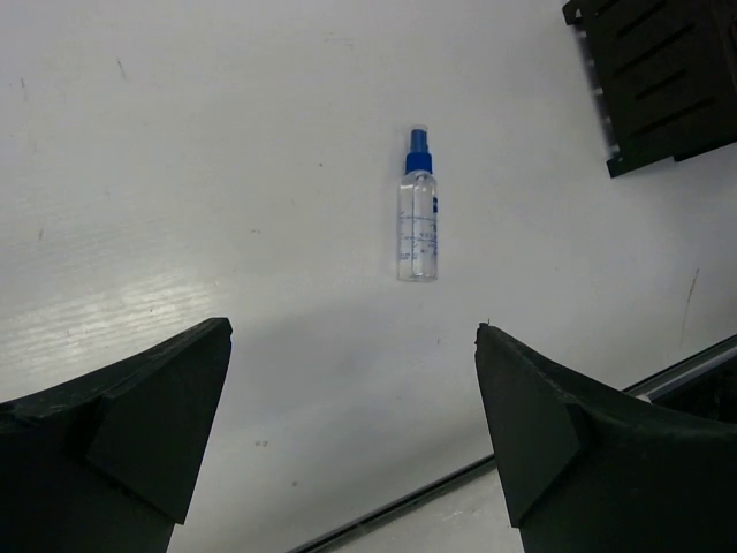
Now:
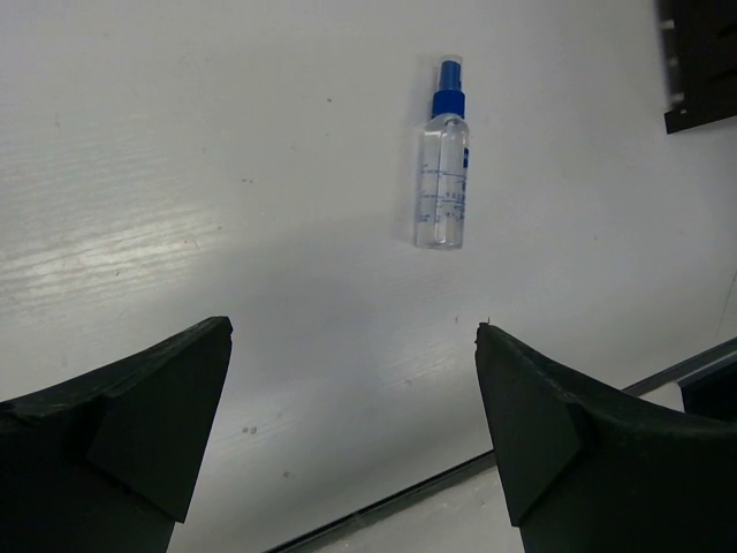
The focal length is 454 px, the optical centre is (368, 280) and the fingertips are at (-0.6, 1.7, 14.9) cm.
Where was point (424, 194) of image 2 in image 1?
[403, 237]
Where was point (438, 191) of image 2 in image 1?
[414, 233]
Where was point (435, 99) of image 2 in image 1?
[408, 160]
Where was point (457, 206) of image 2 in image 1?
[431, 244]
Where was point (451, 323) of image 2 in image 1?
[434, 344]
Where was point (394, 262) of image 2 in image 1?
[381, 293]
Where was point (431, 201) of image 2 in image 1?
[409, 241]
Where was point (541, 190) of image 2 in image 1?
[503, 229]
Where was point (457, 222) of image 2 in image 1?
[432, 258]
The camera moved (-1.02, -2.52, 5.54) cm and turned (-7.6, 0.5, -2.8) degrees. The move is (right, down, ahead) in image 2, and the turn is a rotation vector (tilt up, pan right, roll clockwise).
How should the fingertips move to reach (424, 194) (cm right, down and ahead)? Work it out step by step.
In image 1: (403, 237)
Lens distortion: small
With the camera's turn undone = (403, 237) rotated by (7.6, -0.5, 2.8) degrees = (403, 177)
Shift in x = 403 - 424 = -21 px
Pixels from centre = 403 - 368 = 35 px
Depth = (focal length * move right - pixels from centre * move ahead) / shift = (454 * (-1.02) - 35 * 5.54) / (-21) = (-463.08 - 193.9) / (-21) = -656.98 / (-21) = 31.3 cm
Right of the camera = (x - centre x) * depth / focal length = (424 - 368) * 31.3 / 454 = 3.9 cm
Down from the camera = (y - centre y) * depth / focal length = (194 - 280) * 31.3 / 454 = -5.9 cm
Offset = (right, down, depth) - fingertips = (3.9, -5.9, 31.3) - (-0.6, 1.7, 14.9) = (4.5, -7.6, 16.4) cm
Between the fingers? no
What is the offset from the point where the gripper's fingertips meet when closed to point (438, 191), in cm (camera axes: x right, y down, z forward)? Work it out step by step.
In image 1: (414, 233)
Lens distortion: small
With the camera's turn undone = (414, 233) rotated by (7.6, -0.5, 2.8) degrees = (415, 173)
Shift in x = 415 - 438 = -23 px
Pixels from centre = 415 - 368 = 47 px
Depth = (focal length * move right - pixels from centre * move ahead) / shift = (454 * (-1.02) - 47 * 5.54) / (-23) = (-463.08 - 260.38) / (-23) = -723.46 / (-23) = 31.5 cm
Right of the camera = (x - centre x) * depth / focal length = (438 - 368) * 31.5 / 454 = 4.9 cm
Down from the camera = (y - centre y) * depth / focal length = (191 - 280) * 31.5 / 454 = -6.2 cm
Offset = (right, down, depth) - fingertips = (4.9, -6.2, 31.5) - (-0.6, 1.7, 14.9) = (5.5, -7.9, 16.6) cm
Between the fingers? no
